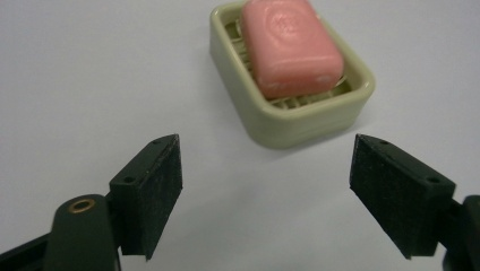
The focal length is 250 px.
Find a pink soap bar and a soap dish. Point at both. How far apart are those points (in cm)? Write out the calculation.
Pink soap bar: at (293, 53), depth ≈ 14.5 cm
Soap dish: at (284, 121), depth ≈ 14.1 cm
Gap across the image ≈ 4.1 cm
Depth gap = 14.5 - 14.1 = 0.4 cm
Distance = √(gap across the image² + depth gap²) = √(4.1² + 0.4²) = 4.1 cm
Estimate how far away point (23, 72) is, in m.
0.188
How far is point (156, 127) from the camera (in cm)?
16.7
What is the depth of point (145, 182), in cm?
6.8
